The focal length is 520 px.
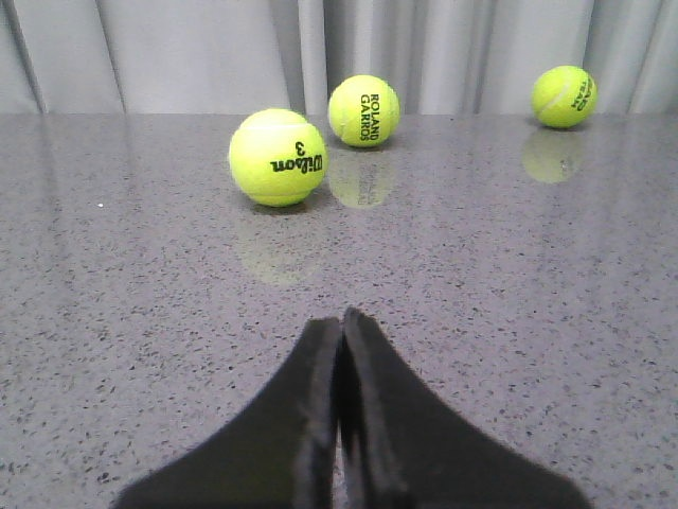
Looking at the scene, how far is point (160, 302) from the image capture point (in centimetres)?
26.8

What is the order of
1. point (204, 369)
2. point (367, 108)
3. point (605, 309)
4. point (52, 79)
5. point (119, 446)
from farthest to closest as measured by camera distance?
1. point (52, 79)
2. point (367, 108)
3. point (605, 309)
4. point (204, 369)
5. point (119, 446)

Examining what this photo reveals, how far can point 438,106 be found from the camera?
0.64 metres

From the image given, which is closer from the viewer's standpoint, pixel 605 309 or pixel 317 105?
pixel 605 309

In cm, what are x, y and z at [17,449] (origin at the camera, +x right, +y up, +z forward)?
(-11.4, -7.7, 18.5)

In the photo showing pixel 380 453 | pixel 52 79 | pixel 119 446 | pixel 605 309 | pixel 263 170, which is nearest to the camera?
pixel 380 453

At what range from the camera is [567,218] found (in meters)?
0.36

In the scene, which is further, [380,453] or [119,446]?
[119,446]

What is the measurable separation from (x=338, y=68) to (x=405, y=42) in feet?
0.28

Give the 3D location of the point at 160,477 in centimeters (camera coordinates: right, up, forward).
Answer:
(-2.1, -2.9, 6.2)

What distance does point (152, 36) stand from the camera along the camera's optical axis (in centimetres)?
59.2

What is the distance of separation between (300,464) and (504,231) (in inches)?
11.96

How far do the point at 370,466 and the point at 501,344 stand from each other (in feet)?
0.59

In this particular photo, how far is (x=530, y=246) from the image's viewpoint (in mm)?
326

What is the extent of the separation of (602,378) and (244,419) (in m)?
0.19

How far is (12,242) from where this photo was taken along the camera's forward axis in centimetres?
32.7

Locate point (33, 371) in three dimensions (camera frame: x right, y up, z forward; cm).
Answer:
(-13.0, -5.9, 22.2)

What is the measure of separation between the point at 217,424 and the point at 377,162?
31.8 cm

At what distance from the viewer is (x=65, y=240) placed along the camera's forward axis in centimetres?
33.1

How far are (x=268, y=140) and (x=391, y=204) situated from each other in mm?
104

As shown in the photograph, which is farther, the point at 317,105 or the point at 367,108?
the point at 317,105

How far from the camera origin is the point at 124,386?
8.40 inches

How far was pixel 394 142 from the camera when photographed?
20.85 inches
